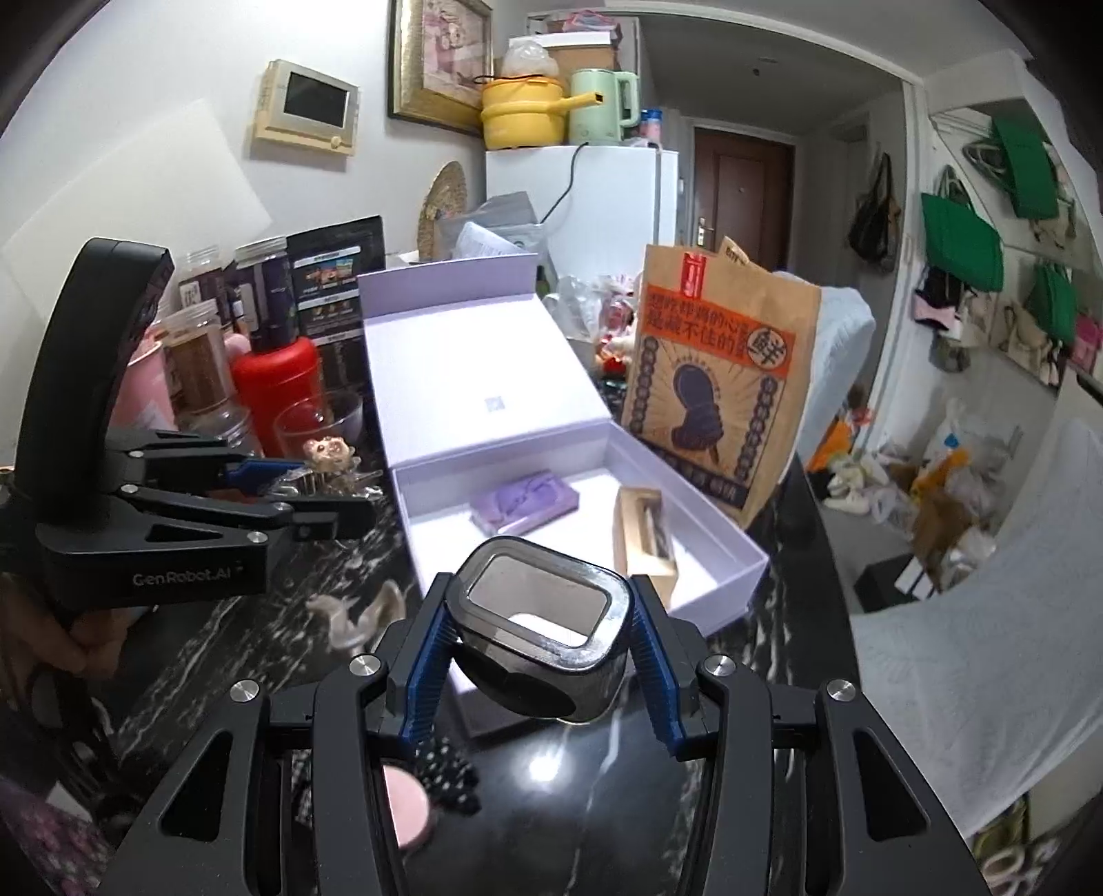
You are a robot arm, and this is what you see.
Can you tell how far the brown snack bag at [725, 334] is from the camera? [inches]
12.1

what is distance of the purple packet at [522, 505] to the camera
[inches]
14.8

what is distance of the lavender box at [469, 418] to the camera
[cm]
39.5

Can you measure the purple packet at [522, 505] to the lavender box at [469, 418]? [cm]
9.7

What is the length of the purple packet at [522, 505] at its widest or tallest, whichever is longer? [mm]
93

